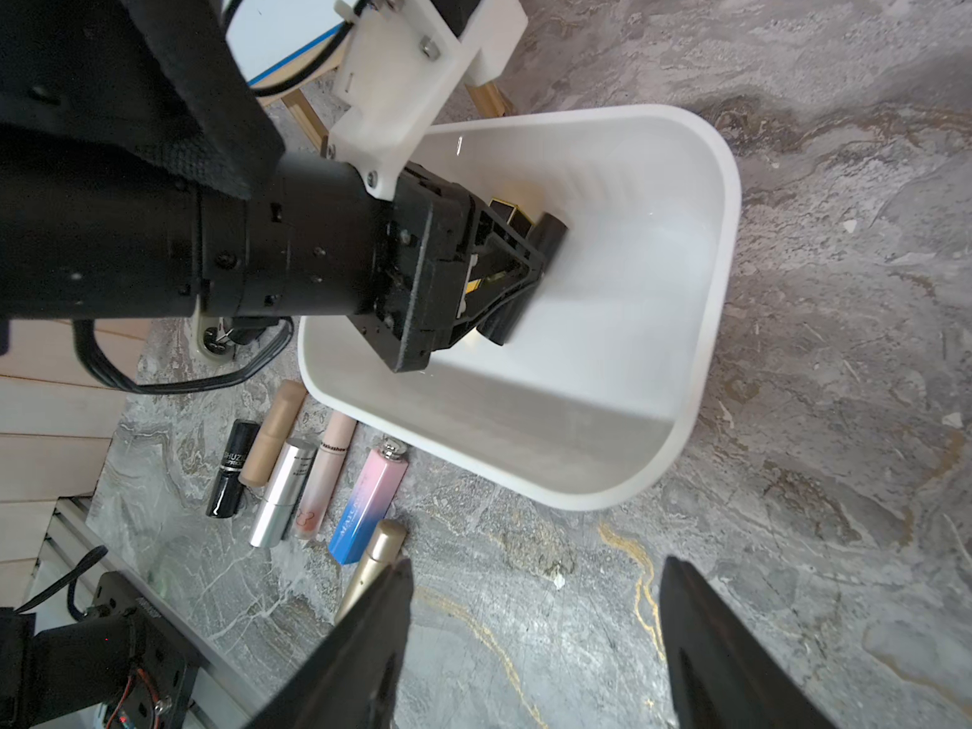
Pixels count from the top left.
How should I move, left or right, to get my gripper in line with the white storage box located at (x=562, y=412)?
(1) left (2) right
(2) right
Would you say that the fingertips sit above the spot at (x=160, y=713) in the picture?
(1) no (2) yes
(2) yes
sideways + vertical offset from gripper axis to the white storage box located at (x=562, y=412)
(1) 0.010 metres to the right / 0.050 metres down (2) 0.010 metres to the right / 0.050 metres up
(1) 0.010 metres to the right / 0.050 metres down
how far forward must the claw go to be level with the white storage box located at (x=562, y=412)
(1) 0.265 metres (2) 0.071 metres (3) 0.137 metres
(3) 0.137 metres
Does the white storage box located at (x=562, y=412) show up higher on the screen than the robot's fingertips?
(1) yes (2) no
(1) yes
